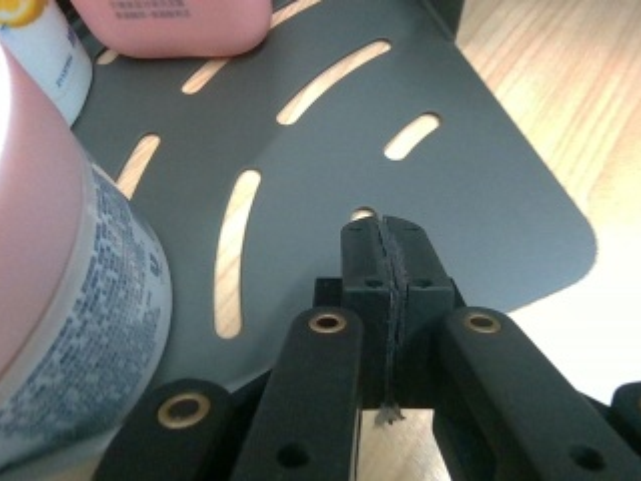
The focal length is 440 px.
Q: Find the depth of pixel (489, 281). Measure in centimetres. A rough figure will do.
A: 12
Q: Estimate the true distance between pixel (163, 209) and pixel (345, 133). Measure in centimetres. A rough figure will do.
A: 7
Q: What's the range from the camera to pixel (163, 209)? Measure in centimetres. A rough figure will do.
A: 14
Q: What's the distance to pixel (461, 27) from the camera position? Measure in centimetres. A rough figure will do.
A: 17
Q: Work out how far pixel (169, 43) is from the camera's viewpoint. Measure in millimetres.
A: 159
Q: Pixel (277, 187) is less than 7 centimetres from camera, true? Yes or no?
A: No
